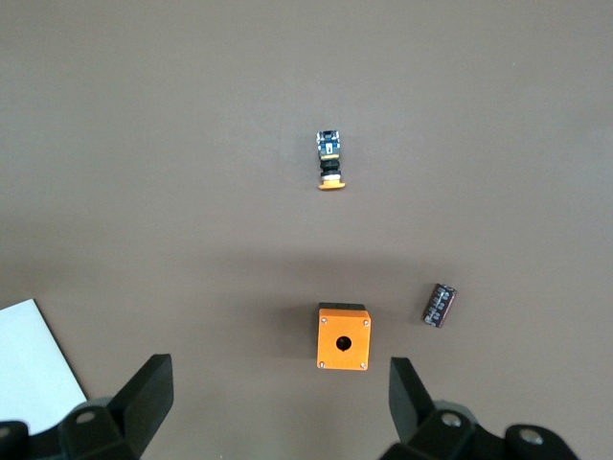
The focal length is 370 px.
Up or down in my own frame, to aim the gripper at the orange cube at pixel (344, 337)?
down
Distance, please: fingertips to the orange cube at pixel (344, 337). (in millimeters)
381 mm
